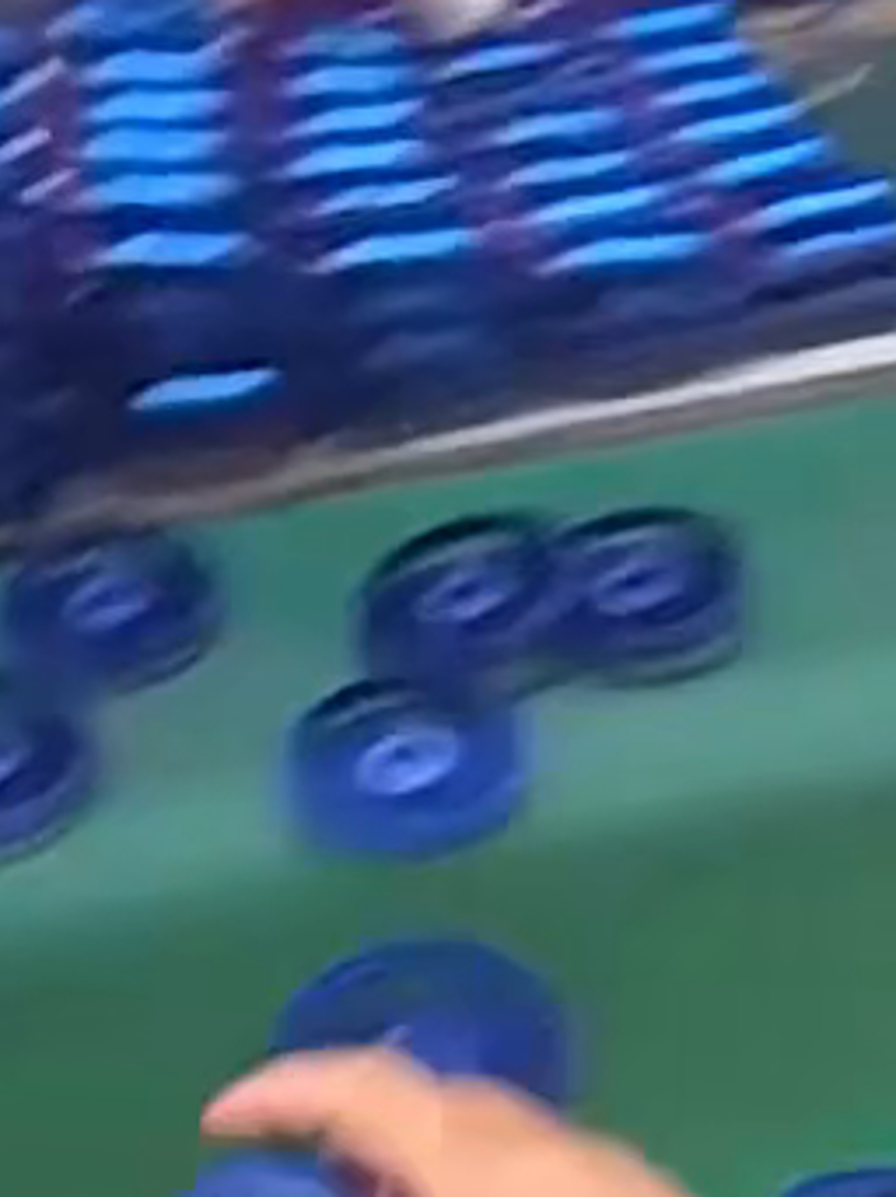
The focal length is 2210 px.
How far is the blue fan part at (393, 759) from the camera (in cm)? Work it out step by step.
Endpoints: (286, 770), (528, 770)
Physical size ≈ 8.7 cm
Size in the image = 528 − 286 = 242 px
Distance from the camera = focal length × physical size ÷ size in the image = 2210 × 8.7 ÷ 242 = 79.5 cm
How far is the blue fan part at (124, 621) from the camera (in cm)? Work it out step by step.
Endpoints: (0, 612), (222, 612)
Physical size ≈ 8.9 cm
Size in the image = 222 − 0 = 222 px
Distance from the camera = focal length × physical size ÷ size in the image = 2210 × 8.9 ÷ 222 = 88.6 cm
